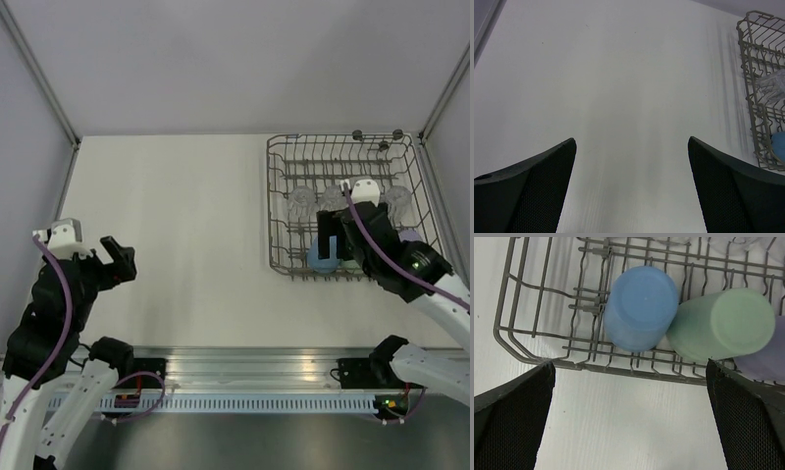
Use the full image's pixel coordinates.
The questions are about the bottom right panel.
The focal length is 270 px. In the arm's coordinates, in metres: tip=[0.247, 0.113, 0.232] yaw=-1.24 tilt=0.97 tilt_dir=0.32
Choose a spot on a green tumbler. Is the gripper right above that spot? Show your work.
Green tumbler: at (724, 325)
Spot straight below the gripper: (629, 361)
Error right in the image ≈ 0.084 m
Error up in the image ≈ 0.032 m
Image right, in the arm's axes = (cos(yaw), sin(yaw)) = (cos(-1.24), sin(-1.24)) = (0.325, -0.946)
Image up, in the arm's axes = (-sin(yaw), cos(yaw)) = (0.946, 0.325)
Move = error right · image right + error up · image up = 0.084 · (0.325, -0.946) + 0.032 · (0.946, 0.325) = (0.058, -0.069) m
Goal = tip + move = (0.247, 0.113) + (0.058, -0.069) = (0.305, 0.044) m
Length of the move = √(0.058² + (-0.069)²) = 0.090 m
Lined up (within 0.02 m)? 0.090 ≥ 0.02, so no
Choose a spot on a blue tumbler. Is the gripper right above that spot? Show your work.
Blue tumbler: at (641, 306)
Spot straight below the gripper: (629, 361)
Error right in the image ≈ 0.011 m
Error up in the image ≈ 0.048 m
Image right, in the arm's axes = (cos(yaw), sin(yaw)) = (cos(-1.24), sin(-1.24)) = (0.325, -0.946)
Image up, in the arm's axes = (-sin(yaw), cos(yaw)) = (0.946, 0.325)
Move = error right · image right + error up · image up = 0.011 · (0.325, -0.946) + 0.048 · (0.946, 0.325) = (0.049, 0.005) m
Goal = tip + move = (0.247, 0.113) + (0.049, 0.005) = (0.296, 0.118) m
Length of the move = √(0.049² + 0.005²) = 0.049 m
Lined up (within 0.02 m)? 0.049 ≥ 0.02, so no
